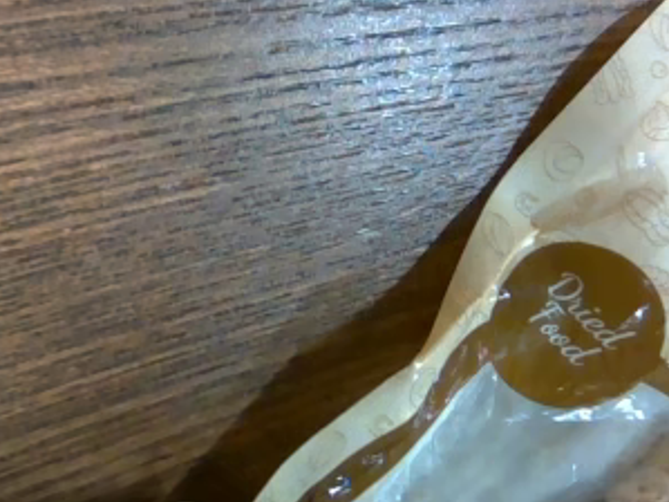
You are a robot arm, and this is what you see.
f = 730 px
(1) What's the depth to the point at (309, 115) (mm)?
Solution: Roughly 86mm from the viewpoint.
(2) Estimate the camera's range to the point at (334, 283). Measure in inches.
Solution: Estimated at 3.7in.
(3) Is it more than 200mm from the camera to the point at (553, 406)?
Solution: nope
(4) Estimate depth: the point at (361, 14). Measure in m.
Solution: It's about 0.087m away.
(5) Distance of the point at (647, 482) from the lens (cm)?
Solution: Depth: 13.1cm.
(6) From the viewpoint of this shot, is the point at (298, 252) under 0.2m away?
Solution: yep
